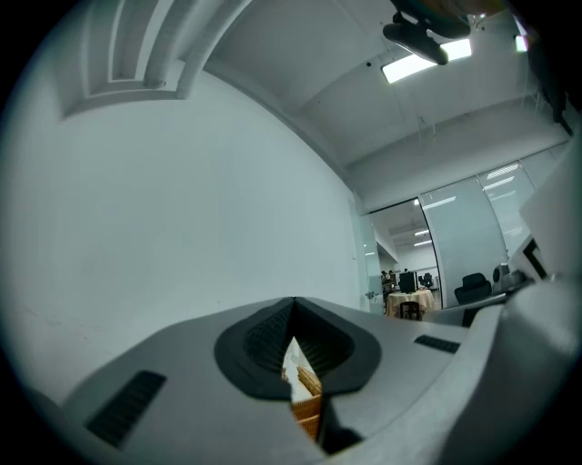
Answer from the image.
| depth of the surface at <266, 216> | 0.668 m |
| depth of the surface at <371, 177> | 2.172 m |
| depth of the surface at <274, 132> | 0.898 m |
| depth of the surface at <205, 212> | 0.468 m |
| depth of the surface at <313, 116> | 1.539 m |
| depth of the surface at <205, 178> | 0.491 m |
| the surface at <266, 216> / the surface at <205, 178> distance | 0.325 m |
